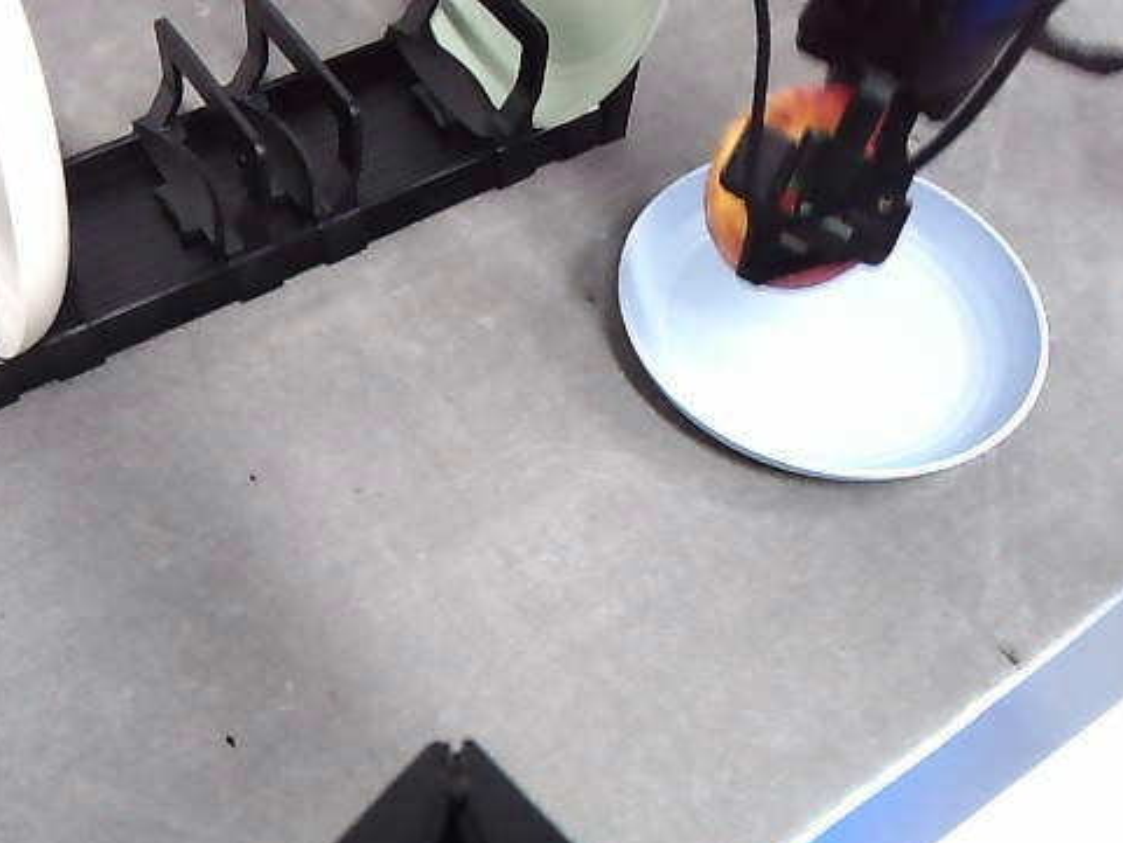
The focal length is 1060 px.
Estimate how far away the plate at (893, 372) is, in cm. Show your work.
Real size ≈ 19.3 cm
Opposite edges: (624, 316), (1046, 339)
Size in the image = √((1046 − 624)² + (339 − 316)²) = 423 px
Depth = focal length × real size / size in the image = 1060 × 19.3 / 423 = 48.4 cm
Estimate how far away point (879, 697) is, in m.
0.430
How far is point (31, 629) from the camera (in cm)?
43.6
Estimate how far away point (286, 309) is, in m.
0.517
